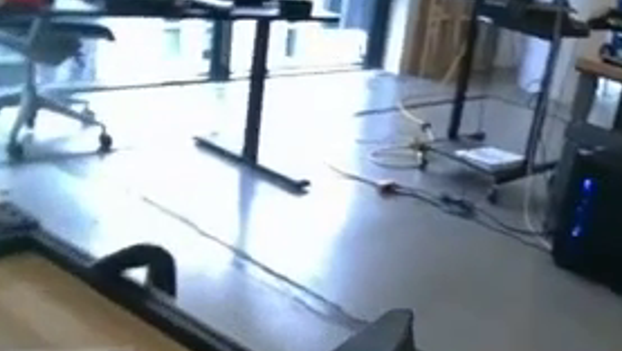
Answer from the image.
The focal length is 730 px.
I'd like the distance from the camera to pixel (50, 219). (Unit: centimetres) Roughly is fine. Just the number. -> 278
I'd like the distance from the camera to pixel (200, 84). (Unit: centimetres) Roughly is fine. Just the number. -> 438
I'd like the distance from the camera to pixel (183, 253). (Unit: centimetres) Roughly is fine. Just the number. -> 266
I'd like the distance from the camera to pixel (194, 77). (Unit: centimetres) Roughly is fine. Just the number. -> 428
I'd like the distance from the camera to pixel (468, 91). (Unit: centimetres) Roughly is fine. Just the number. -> 418
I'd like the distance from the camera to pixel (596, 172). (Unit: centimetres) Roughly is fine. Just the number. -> 282
